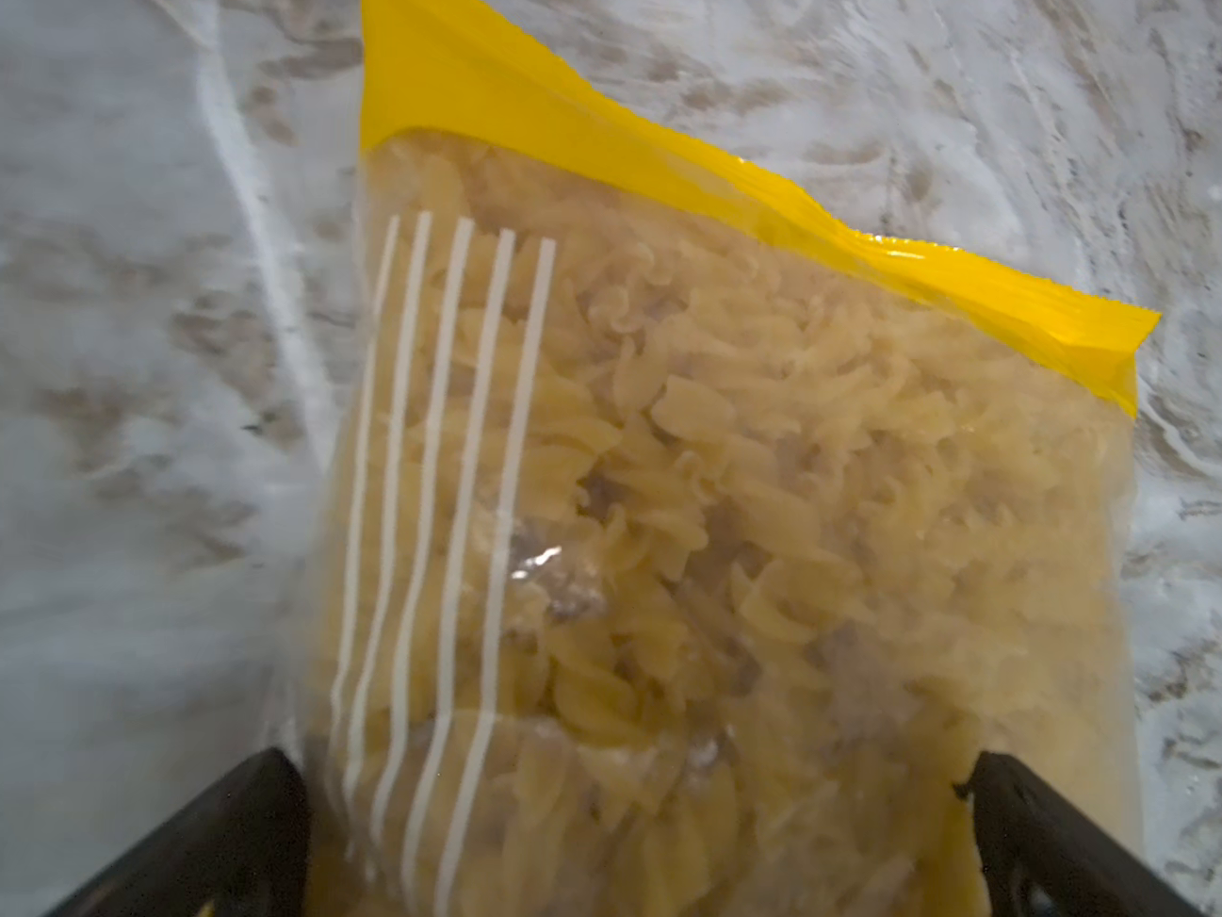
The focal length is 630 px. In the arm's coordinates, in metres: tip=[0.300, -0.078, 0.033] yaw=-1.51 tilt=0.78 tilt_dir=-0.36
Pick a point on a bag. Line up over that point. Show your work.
Bag: pixel (692, 532)
Where the gripper would land: (594, 768)
Error right in the picture ≈ 0.010 m
Error up in the picture ≈ 0.039 m
Picture right, in the arm's axes = (cos(yaw), sin(yaw)) = (cos(-1.51), sin(-1.51)) = (0.061, -0.998)
Picture up, in the arm's axes = (-sin(yaw), cos(yaw)) = (0.998, 0.061)
Move = error right × picture right + error up × picture up = 0.010 × (0.061, -0.998) + 0.039 × (0.998, 0.061) = (0.040, -0.008) m
Target = tip + move = (0.300, -0.078) + (0.040, -0.008) = (0.340, -0.086) m
Length of the move = √(0.040² + (-0.008)²) = 0.041 m
Lined up before moving (within 0.02 m)? 0.041 ≥ 0.02, so no
